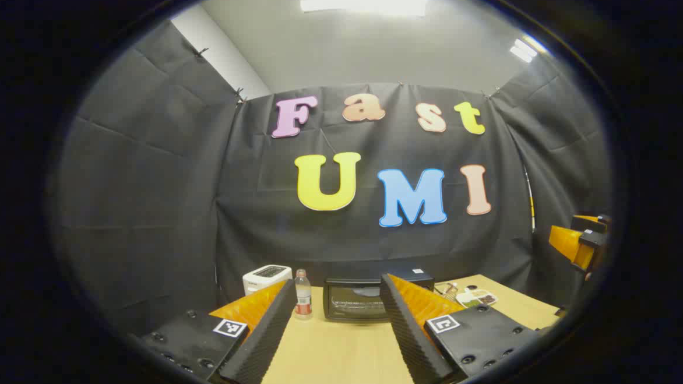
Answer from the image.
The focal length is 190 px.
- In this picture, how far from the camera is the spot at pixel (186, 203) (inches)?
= 26.9
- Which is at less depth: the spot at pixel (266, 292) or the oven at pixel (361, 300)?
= spot at pixel (266, 292)
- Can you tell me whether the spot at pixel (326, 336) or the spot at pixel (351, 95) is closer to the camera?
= spot at pixel (326, 336)
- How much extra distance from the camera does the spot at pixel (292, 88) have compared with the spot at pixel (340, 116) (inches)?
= 46.1
